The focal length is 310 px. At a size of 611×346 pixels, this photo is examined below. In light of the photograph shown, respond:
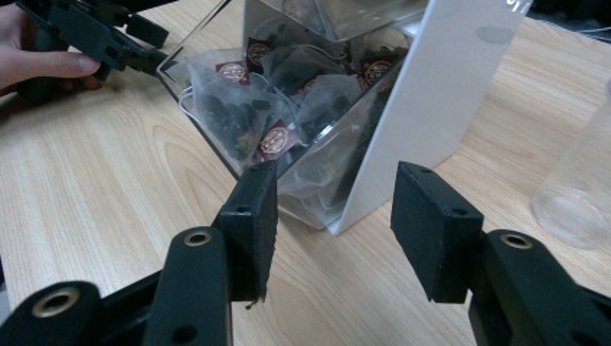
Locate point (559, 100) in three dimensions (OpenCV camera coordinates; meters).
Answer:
(0.247, -0.070, 0.301)

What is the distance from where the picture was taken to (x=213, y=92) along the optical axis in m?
0.185

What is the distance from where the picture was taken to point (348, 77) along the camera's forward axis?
0.144 meters

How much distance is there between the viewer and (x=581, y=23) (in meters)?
1.657

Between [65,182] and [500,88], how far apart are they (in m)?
0.401

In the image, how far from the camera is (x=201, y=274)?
0.189ft

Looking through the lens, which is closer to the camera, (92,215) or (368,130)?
(368,130)

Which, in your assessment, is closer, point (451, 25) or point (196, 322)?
point (196, 322)

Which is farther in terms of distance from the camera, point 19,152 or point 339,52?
point 19,152

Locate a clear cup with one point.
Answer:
(577, 180)

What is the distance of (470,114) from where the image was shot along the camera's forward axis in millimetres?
218

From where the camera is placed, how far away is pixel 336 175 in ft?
0.569

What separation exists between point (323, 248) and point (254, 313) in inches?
2.23

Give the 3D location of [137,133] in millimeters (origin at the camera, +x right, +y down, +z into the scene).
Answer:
(-148, -35, 276)

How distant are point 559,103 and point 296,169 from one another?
0.295m

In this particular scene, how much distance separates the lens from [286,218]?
217 mm

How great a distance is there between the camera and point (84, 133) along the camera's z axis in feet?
0.910

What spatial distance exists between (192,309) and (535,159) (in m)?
0.288
